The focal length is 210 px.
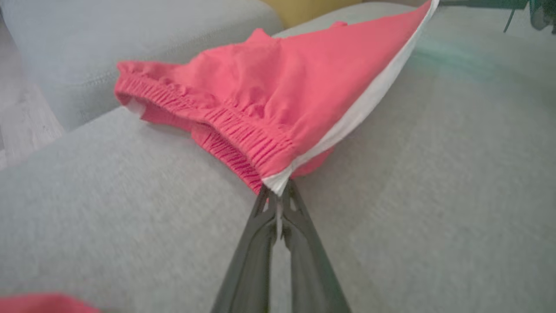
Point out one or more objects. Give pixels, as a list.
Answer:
- shorts [282,87]

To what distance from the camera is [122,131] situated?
0.196 metres

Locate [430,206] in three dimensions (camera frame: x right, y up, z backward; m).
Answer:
(0.101, -0.027, -0.139)

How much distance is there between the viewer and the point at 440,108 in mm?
200

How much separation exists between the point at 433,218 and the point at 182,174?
0.174 m

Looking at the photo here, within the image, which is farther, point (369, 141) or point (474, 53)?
point (474, 53)

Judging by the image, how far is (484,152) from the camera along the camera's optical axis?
0.169 meters

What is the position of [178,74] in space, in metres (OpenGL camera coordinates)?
(-0.090, 0.082, -0.188)

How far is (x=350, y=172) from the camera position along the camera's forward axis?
6.03 inches

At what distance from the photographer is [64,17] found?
0.462 meters

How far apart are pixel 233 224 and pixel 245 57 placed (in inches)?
6.03

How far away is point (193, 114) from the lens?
143 mm

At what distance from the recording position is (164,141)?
0.180 m

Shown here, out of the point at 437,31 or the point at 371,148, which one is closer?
the point at 371,148

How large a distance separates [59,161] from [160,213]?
12.6cm

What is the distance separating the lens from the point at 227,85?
0.182 m

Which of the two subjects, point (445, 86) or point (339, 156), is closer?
point (339, 156)

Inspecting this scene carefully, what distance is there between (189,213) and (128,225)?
0.039m
